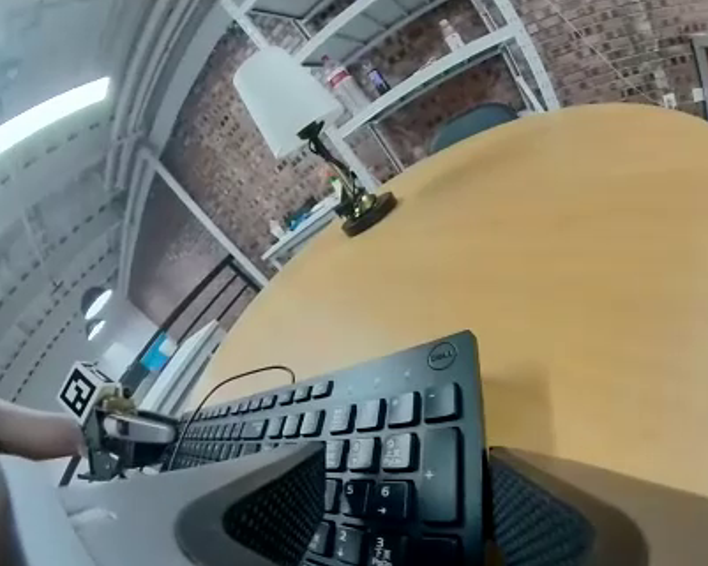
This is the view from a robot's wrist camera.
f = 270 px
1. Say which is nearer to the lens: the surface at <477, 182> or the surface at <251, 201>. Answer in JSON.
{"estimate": "surface at <477, 182>"}
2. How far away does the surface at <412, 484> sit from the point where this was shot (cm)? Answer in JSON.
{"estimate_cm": 7.8}
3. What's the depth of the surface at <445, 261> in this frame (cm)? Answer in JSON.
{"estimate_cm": 24.3}
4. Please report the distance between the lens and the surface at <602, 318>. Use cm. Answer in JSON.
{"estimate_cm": 9.8}
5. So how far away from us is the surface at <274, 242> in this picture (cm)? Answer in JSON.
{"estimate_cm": 296.5}
